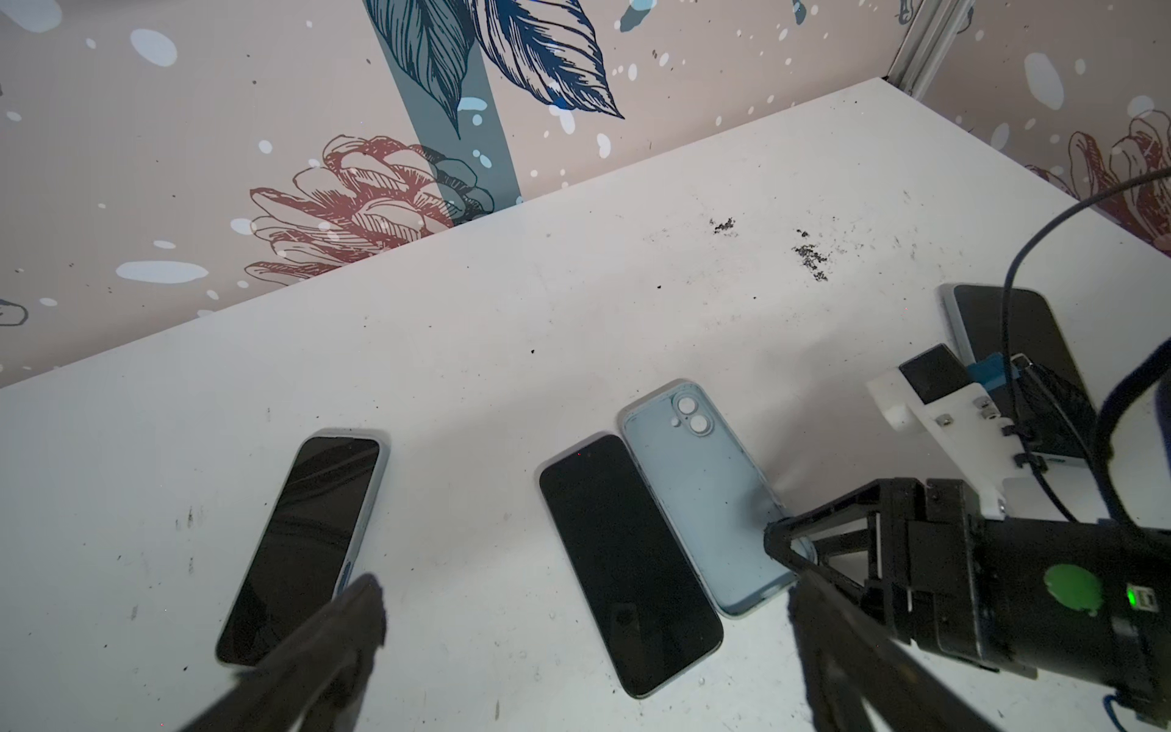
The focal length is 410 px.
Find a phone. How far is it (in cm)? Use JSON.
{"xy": [627, 565], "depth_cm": 28.0}
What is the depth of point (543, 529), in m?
0.303
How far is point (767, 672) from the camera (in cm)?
25.1
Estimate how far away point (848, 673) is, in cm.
7.5
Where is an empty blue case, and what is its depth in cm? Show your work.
Position in the image: (703, 501)
Edge pixels: (667, 519), (758, 469)
Size in pixels = sqrt((758 - 667)**2 + (519 - 469)**2) = 104 px
Actual size ~ 7.8 cm
Distance = focal length * actual size / size in pixels = 410 * 7.8 / 104 = 30.8 cm
